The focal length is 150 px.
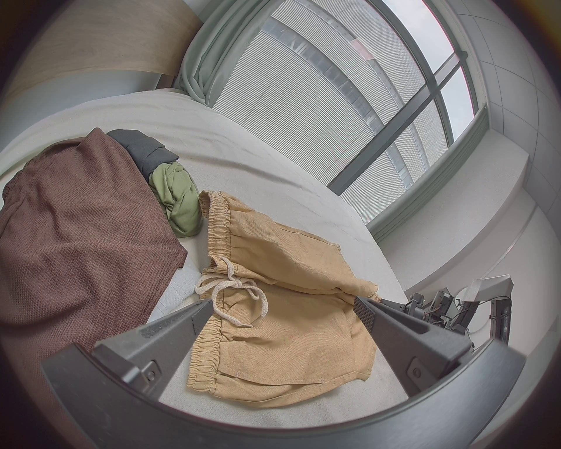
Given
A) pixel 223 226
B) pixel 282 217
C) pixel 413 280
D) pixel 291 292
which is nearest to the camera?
pixel 223 226

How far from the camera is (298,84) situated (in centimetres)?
84.0

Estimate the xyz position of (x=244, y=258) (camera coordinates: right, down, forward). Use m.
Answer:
(-0.046, 0.045, 0.195)

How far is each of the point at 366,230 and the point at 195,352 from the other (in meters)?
1.412

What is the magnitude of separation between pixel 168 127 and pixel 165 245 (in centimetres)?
41.6

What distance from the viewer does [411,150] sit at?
116.8 centimetres

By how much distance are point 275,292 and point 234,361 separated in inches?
4.62

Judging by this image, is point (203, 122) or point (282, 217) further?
point (203, 122)

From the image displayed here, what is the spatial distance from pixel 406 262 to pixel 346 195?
1.208 meters

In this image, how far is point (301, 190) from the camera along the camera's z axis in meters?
0.703

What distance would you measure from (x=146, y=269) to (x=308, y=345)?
9.48 inches

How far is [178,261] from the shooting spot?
157mm

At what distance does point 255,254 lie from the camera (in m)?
0.196

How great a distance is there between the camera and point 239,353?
13.9 cm

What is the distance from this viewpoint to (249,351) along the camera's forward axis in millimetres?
147

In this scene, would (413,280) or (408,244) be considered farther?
(408,244)

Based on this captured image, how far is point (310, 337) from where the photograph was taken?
0.209 metres

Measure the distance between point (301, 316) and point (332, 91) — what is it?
4.552 feet

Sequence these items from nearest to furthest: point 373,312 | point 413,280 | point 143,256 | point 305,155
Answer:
point 373,312 → point 143,256 → point 305,155 → point 413,280

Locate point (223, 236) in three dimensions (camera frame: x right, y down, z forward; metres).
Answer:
(-0.073, 0.015, 0.189)

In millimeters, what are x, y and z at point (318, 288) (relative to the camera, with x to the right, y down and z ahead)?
(62, 101, 224)

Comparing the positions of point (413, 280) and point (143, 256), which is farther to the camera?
point (413, 280)

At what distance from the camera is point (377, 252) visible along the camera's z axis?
958 mm
